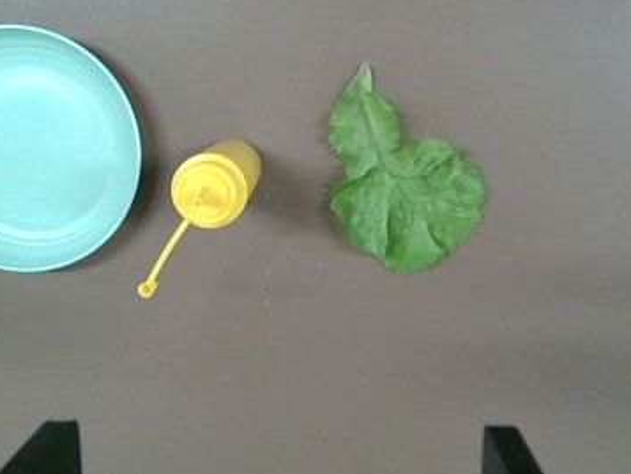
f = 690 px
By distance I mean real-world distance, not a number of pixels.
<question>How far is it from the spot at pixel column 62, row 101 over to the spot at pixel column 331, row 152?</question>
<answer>Roughly 22.3 centimetres.</answer>
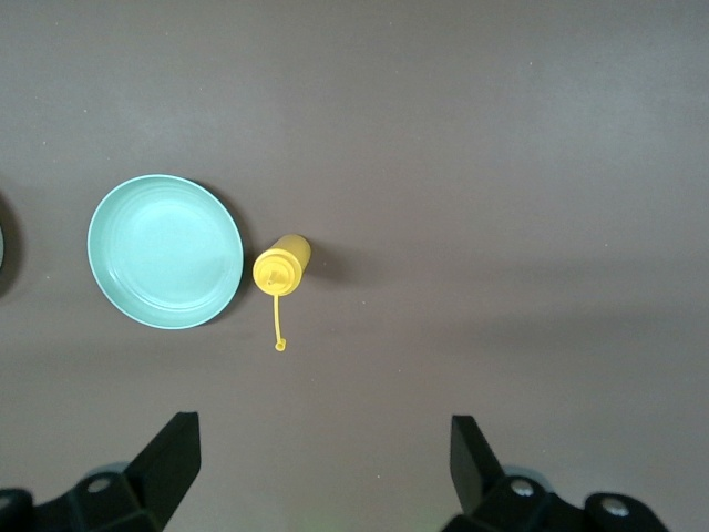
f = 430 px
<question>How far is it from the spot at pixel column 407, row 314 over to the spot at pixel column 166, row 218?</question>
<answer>Roughly 33.6 centimetres.</answer>
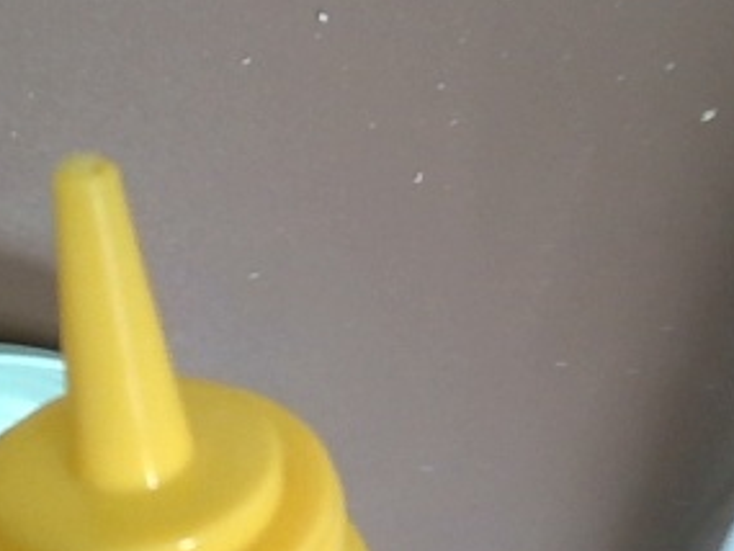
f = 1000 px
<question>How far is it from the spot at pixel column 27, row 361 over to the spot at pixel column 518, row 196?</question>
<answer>Roughly 18.2 centimetres.</answer>
